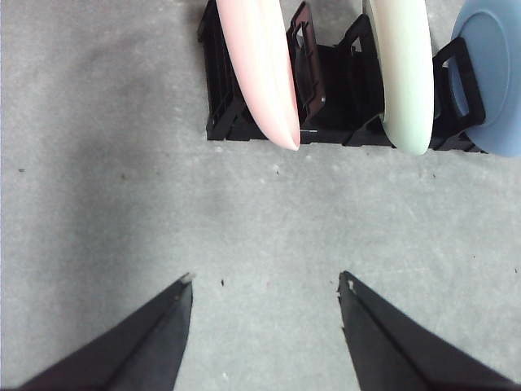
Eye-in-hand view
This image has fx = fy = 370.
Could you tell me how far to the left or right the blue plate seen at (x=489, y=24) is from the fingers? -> Right 22.8 centimetres.
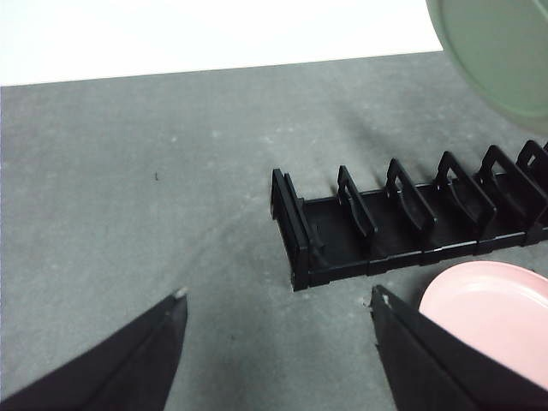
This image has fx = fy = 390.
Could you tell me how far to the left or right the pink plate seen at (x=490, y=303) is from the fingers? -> Right 22.9 centimetres.
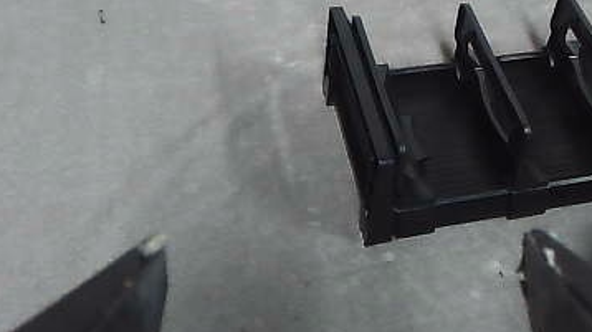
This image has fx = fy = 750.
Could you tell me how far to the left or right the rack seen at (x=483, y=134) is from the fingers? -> Right 8.7 centimetres.
